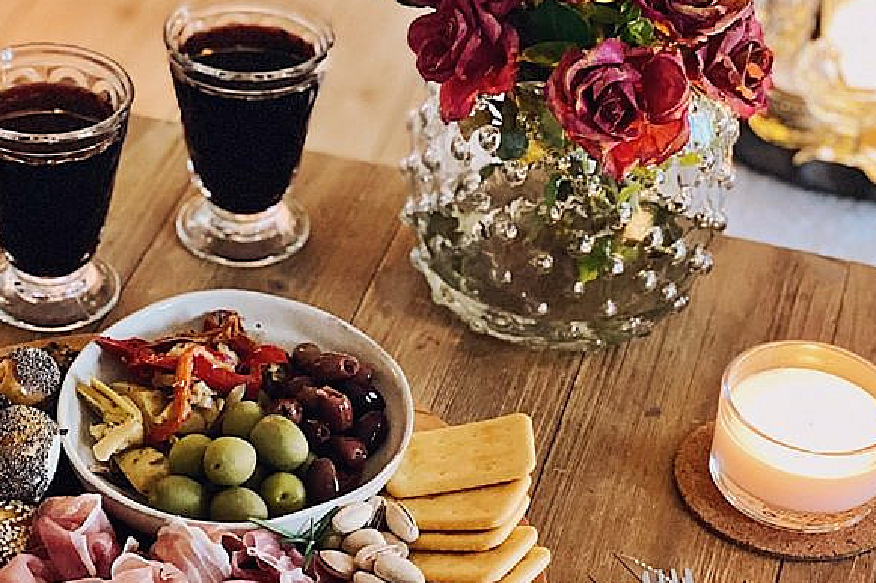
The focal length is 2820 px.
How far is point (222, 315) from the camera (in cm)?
120.5
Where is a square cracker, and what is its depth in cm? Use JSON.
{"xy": [465, 457], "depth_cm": 115.3}
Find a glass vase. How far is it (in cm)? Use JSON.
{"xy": [561, 223], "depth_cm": 121.7}
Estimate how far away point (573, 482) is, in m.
1.200
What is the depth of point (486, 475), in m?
1.143
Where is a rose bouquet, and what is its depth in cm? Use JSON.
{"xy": [572, 85], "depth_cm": 112.0}
